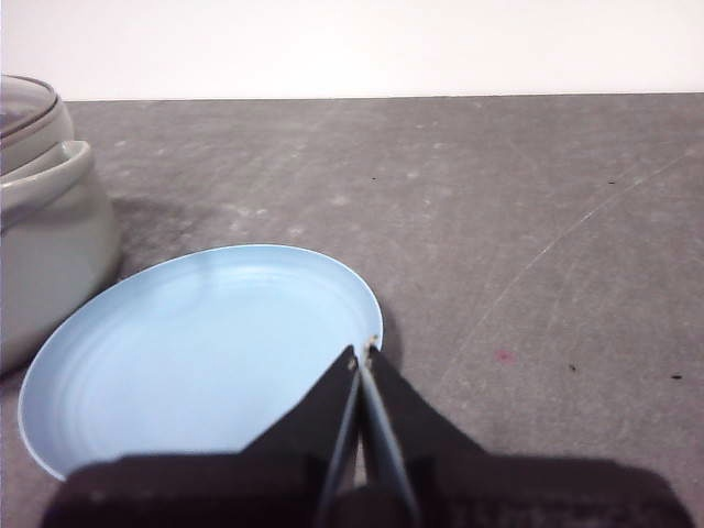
(1) Give the horizontal offset in the image from the fingertips to the blue plate seen at (188, 352). I need it in centimetres.
Solution: left: 10.7
(2) Question for the scene: gripper goes 9 cm ahead in its facing direction — is the blue plate seen at (188, 352) still beyond it?
Solution: Yes
